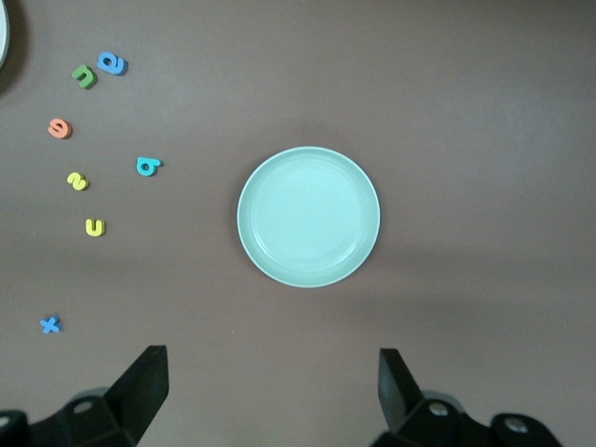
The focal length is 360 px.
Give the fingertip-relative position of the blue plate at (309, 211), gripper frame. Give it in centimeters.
2.7 centimeters to the right, 3.7 centimeters up, 36.1 centimeters forward
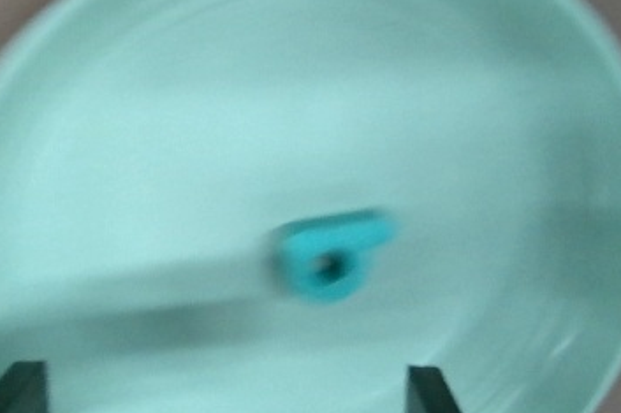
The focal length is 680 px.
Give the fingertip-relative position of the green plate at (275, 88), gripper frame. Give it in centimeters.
1.1 centimeters to the right, 7.1 centimeters up, 2.9 centimeters forward
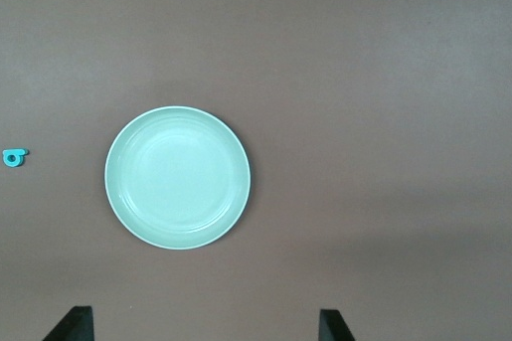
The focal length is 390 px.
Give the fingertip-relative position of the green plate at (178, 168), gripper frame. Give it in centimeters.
6.5 centimeters to the left, 2.8 centimeters up, 38.5 centimeters forward
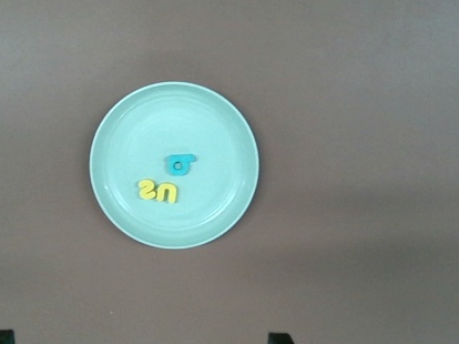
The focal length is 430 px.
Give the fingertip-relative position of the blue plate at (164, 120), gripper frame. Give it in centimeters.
0.4 centimeters to the right, 9.7 centimeters up, 36.3 centimeters forward
